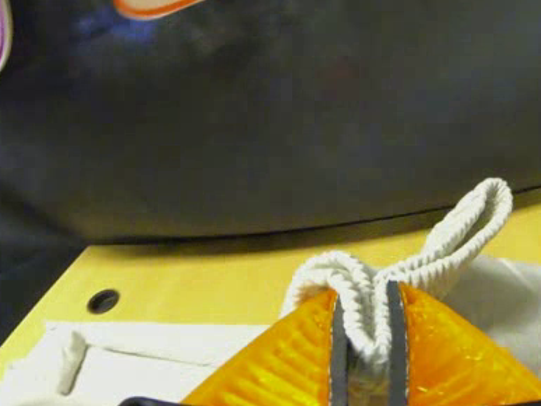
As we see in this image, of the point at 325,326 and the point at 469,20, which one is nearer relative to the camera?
the point at 325,326

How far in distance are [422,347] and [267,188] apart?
1.275ft

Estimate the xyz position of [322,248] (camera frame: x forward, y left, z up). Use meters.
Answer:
(0.501, -0.056, -0.059)

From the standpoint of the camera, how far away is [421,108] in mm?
389

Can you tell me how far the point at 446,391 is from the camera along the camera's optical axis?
0.09m

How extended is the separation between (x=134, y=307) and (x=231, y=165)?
0.23 m

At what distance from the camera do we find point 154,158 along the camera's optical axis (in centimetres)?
49.5

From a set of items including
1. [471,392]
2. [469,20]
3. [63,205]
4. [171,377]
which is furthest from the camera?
[63,205]

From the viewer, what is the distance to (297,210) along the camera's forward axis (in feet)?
1.65

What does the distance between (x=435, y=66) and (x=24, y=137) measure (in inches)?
19.30

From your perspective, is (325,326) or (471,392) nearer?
(471,392)

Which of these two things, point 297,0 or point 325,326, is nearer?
point 325,326

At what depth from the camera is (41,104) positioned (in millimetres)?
465

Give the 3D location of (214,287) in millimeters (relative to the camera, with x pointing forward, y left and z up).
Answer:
(505, 66, -111)

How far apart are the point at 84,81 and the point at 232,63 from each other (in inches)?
6.80

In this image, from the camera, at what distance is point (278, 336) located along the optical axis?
0.12 m

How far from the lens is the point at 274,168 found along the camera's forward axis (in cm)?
47.0

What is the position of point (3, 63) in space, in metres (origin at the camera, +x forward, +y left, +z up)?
(0.421, 0.313, 0.150)

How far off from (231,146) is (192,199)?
0.337 feet

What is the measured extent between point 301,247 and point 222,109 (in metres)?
0.20

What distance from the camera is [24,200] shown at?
23.09 inches

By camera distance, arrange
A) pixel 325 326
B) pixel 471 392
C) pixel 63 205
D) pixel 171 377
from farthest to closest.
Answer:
1. pixel 63 205
2. pixel 171 377
3. pixel 325 326
4. pixel 471 392

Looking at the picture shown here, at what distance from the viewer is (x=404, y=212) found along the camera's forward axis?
0.48 m
